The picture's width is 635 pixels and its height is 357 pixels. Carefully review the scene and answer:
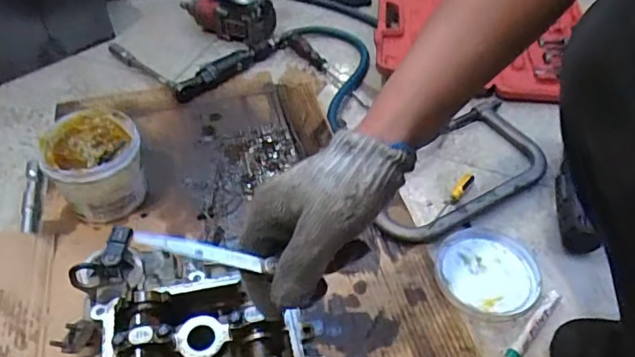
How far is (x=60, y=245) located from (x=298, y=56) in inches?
20.82

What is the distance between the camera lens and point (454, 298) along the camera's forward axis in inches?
24.73

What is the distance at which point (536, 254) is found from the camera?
68.3cm

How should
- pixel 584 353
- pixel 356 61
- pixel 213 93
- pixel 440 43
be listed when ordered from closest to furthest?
pixel 440 43 → pixel 584 353 → pixel 213 93 → pixel 356 61

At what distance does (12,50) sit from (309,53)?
0.52 metres

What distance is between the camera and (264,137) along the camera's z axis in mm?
833

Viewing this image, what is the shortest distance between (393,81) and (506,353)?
1.178ft

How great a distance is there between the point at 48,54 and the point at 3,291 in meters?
0.49

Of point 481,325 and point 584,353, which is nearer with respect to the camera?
point 584,353

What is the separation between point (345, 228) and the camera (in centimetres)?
35.0

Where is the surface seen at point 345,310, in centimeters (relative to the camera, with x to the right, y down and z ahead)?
(3.3, 15.4, 62.3)

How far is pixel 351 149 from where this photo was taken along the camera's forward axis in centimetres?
35.4

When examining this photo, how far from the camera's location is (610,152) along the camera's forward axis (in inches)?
13.87

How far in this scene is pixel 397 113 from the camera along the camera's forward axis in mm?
365

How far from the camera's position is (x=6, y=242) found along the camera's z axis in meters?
0.66

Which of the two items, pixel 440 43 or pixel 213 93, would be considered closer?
pixel 440 43

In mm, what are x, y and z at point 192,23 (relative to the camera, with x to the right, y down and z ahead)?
(-237, -292, 1004)

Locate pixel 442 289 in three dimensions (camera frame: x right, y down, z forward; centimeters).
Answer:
(14.9, 13.2, 63.5)

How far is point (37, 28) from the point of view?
35.76 inches

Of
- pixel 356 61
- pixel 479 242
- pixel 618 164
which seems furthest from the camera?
pixel 356 61

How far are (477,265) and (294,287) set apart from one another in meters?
0.38

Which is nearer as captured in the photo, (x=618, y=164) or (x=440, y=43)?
(x=618, y=164)

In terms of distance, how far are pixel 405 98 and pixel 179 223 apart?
43.2 cm
